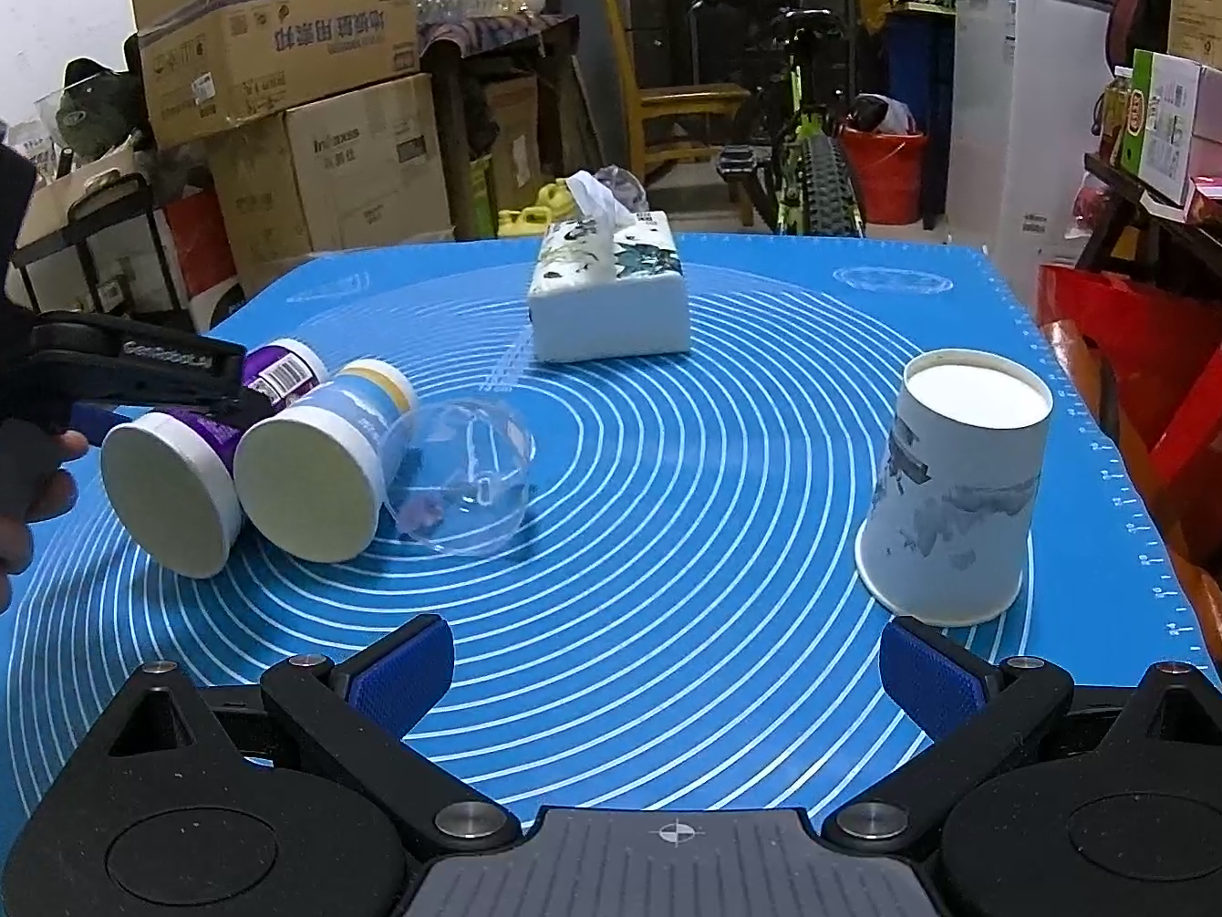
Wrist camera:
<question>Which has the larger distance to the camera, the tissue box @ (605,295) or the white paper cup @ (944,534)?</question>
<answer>tissue box</answer>
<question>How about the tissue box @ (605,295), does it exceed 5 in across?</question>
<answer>No</answer>
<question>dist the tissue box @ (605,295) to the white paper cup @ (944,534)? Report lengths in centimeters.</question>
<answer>23.3</answer>
